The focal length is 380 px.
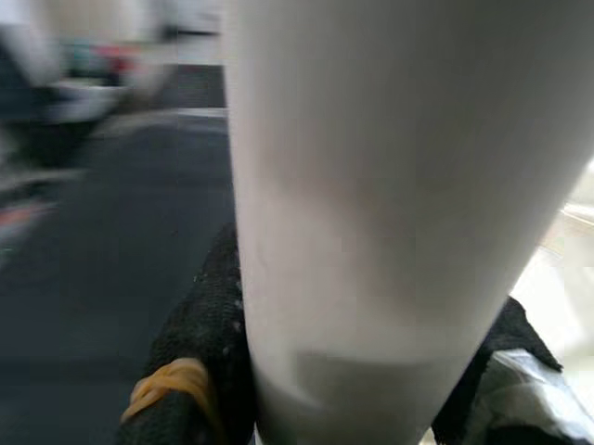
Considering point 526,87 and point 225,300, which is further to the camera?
point 225,300

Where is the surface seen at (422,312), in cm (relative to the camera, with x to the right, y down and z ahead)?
(1.7, 1.3, 5.1)

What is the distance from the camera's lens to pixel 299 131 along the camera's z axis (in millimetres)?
44

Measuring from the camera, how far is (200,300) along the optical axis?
6.1cm

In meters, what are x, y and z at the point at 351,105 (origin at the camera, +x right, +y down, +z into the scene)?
(0.006, -0.012, 0.041)

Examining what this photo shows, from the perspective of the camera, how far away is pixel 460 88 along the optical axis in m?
0.039

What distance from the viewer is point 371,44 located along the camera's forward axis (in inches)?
1.49

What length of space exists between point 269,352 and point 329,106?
0.115 ft

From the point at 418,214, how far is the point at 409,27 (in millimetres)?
20

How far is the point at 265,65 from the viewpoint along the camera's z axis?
0.140ft

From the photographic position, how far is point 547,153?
0.043m

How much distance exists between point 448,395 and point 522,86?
0.046 m

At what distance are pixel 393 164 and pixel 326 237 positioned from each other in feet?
0.041

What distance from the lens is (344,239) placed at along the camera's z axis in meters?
0.048

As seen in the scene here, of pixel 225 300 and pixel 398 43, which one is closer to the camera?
pixel 398 43

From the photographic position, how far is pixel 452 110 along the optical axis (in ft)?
0.132

